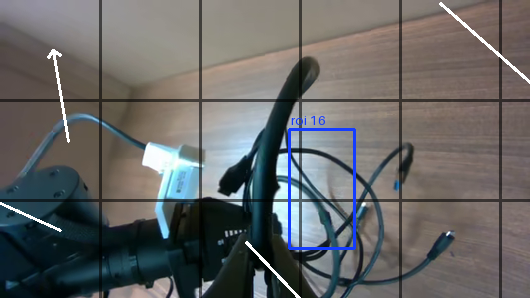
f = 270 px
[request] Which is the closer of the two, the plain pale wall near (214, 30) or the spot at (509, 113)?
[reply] The spot at (509, 113).
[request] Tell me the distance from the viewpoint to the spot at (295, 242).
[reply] 47.1 centimeters.
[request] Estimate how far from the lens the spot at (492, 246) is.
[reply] 32.4 centimeters.
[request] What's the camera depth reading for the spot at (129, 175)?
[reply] 85.0 centimeters.
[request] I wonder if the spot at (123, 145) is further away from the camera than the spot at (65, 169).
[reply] Yes.
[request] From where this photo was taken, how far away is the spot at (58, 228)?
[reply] 18.6 centimeters.
